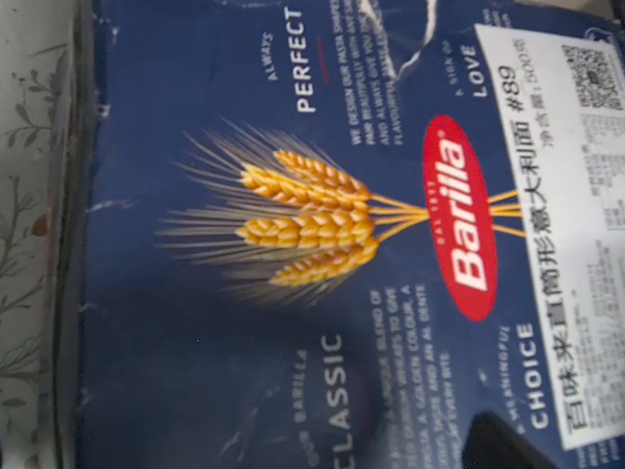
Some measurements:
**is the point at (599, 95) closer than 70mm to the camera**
No

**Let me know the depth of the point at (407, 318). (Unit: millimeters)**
Somewhere near 124mm.

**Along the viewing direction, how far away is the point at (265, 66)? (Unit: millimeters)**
The point at (265, 66) sits about 117mm away.

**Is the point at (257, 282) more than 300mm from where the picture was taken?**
No

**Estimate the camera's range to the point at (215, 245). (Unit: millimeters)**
The point at (215, 245) sits about 103mm away.

